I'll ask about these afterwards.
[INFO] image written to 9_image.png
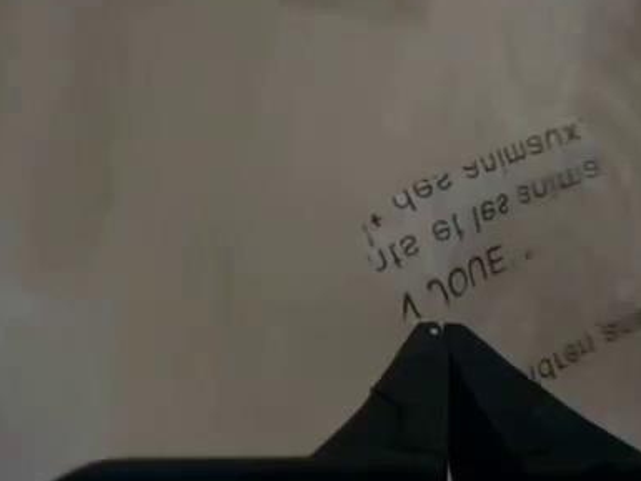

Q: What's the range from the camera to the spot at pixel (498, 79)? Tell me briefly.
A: Estimated at 14.2cm.
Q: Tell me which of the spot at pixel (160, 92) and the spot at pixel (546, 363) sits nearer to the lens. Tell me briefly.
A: That would be the spot at pixel (546, 363).
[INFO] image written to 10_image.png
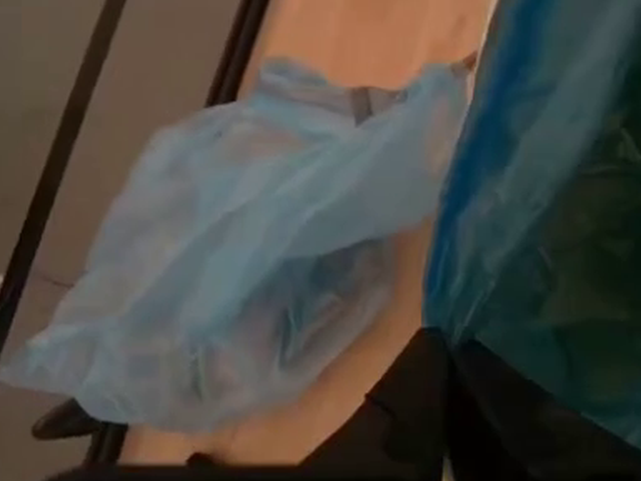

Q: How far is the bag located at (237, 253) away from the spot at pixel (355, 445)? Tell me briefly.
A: It comes to 32.3cm.
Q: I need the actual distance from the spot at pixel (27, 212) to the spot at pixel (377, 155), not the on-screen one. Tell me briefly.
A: About 167.4cm apart.
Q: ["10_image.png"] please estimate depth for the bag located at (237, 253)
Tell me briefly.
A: I'd estimate 37.8cm.
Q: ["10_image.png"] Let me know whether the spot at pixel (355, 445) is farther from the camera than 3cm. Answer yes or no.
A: yes
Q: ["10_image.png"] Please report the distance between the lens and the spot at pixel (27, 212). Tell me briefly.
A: The spot at pixel (27, 212) sits about 175.3cm away.
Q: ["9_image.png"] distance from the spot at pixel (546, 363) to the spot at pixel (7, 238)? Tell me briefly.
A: Looks like 16.3cm.
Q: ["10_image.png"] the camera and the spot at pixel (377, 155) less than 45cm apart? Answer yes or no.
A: yes
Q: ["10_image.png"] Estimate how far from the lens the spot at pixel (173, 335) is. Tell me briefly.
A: Close to 42.3cm.
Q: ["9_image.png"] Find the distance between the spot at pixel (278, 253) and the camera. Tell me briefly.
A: Maybe 15.6cm.
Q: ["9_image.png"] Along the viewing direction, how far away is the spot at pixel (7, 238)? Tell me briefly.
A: Somewhere near 17.7cm.
